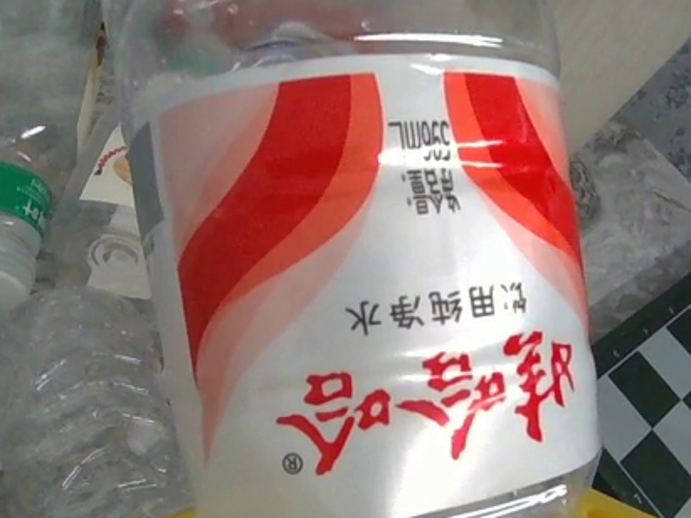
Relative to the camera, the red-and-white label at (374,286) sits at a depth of 7 centimeters.
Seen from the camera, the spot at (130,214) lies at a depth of 30 centimeters.
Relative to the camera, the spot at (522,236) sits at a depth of 7 centimeters.
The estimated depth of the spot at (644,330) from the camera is 42 centimeters.
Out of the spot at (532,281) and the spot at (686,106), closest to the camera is the spot at (532,281).
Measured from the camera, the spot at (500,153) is 7 centimeters away.
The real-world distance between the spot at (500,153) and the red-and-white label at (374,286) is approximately 2 centimeters.
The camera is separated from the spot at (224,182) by 7 centimeters.
